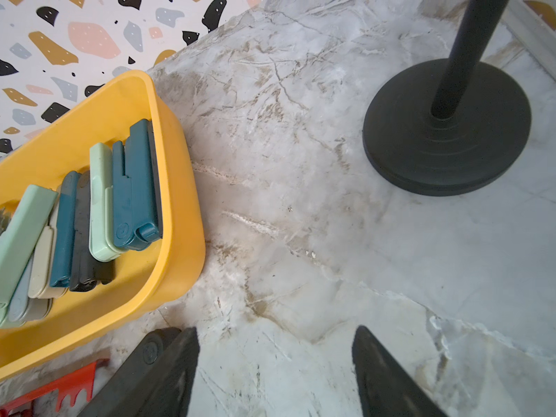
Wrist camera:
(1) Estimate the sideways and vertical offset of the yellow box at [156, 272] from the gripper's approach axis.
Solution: Move 3.3 in to the left and 0.9 in down.
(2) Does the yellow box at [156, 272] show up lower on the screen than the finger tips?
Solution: No.
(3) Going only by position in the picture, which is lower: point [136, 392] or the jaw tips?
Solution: In the picture, point [136, 392] appears lower than the jaw tips.
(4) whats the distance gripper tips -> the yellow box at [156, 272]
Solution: Around 4.3 in to the yellow box at [156, 272].
